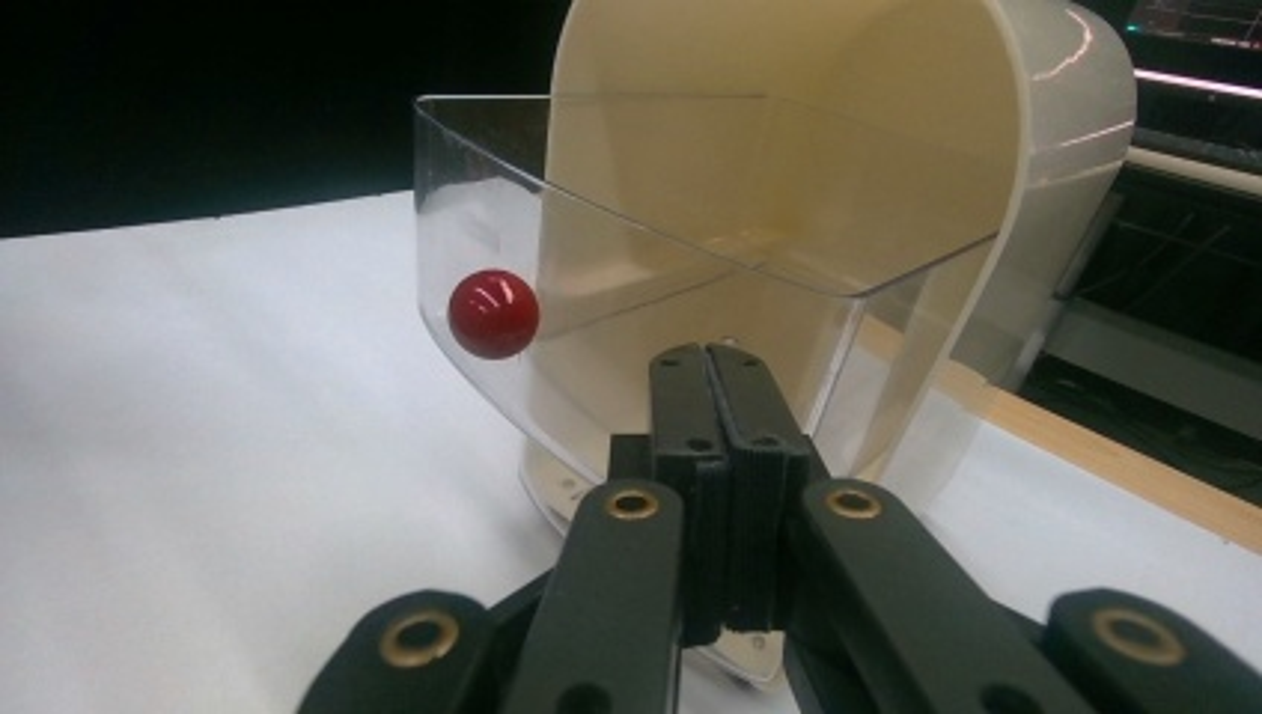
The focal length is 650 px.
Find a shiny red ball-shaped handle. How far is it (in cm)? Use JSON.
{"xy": [492, 304], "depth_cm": 10.2}
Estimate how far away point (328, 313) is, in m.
0.37
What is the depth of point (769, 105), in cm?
25.8
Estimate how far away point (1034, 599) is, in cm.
27.4
